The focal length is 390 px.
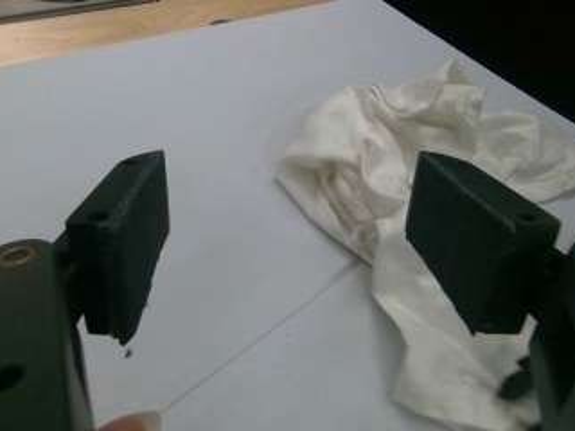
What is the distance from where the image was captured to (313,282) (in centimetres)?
25.1

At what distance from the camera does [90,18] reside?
0.404 metres

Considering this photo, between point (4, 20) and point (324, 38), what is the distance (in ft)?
4.811

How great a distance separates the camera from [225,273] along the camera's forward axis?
0.238 m

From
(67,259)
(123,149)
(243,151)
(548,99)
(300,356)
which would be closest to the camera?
(67,259)

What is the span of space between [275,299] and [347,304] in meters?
0.046

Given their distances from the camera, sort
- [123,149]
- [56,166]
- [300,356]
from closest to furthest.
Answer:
[300,356] → [56,166] → [123,149]

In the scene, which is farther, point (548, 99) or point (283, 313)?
point (548, 99)

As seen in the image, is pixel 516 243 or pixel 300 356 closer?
pixel 516 243

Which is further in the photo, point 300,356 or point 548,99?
point 548,99

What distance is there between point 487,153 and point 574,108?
30.6 cm

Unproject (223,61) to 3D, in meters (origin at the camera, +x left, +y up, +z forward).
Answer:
(0.063, 0.151, 0.379)

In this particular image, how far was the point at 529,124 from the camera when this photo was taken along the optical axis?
1.249 feet

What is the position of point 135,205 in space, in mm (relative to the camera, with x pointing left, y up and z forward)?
(33, 2, 83)

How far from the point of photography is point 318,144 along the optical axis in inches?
11.72

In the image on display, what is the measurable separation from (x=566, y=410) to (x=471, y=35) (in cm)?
74.6

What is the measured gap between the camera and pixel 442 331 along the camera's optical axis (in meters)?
0.254

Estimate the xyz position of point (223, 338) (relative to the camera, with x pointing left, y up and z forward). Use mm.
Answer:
(36, -68, 214)

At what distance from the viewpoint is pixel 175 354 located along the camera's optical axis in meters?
0.201

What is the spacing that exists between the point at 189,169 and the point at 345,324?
0.502 feet

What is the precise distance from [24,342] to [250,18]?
0.463 metres

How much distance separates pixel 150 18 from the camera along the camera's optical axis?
0.434 metres

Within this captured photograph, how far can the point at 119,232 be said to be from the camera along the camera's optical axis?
0.074 m
